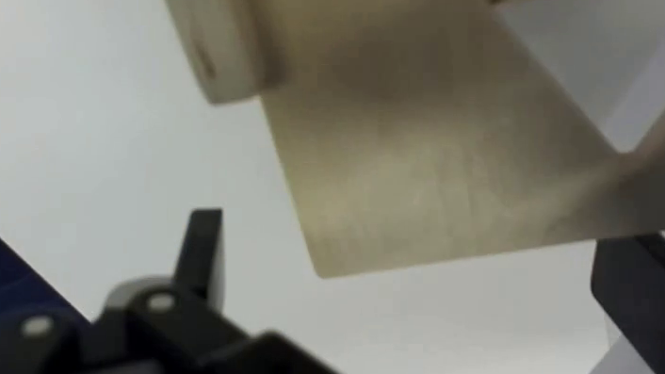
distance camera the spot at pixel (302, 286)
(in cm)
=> 31.2 cm
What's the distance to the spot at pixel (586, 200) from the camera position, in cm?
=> 14.0 cm
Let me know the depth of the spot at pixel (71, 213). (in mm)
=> 288 mm
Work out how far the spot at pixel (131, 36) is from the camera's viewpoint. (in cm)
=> 23.4 cm
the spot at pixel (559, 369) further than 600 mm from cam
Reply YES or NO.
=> NO
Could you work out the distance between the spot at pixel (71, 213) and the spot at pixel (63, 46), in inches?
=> 3.2 in
